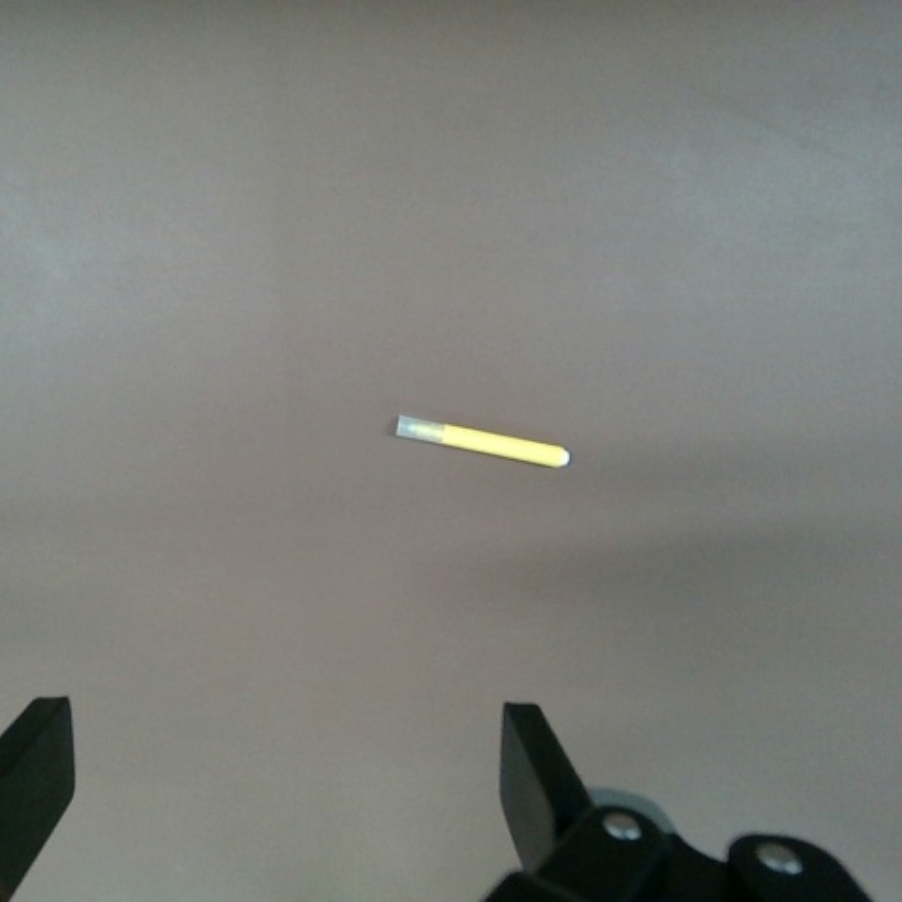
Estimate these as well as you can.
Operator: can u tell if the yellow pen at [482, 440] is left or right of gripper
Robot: Right.
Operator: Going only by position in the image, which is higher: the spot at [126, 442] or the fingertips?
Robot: The spot at [126, 442].
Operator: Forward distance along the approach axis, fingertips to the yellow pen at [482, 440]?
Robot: 39.1 centimetres.
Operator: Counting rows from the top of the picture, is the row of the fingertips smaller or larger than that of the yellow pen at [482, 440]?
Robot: Larger.
